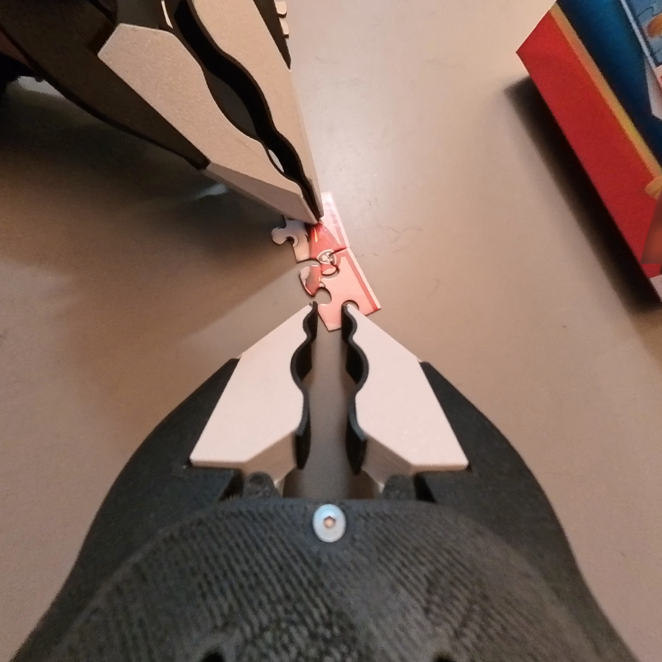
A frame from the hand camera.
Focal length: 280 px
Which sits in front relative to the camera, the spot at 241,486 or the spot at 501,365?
The spot at 241,486.
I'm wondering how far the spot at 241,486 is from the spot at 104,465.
0.124 metres.
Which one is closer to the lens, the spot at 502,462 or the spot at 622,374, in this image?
The spot at 502,462.
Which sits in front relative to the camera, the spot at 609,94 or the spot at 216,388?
The spot at 216,388.
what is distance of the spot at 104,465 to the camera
0.138 metres.
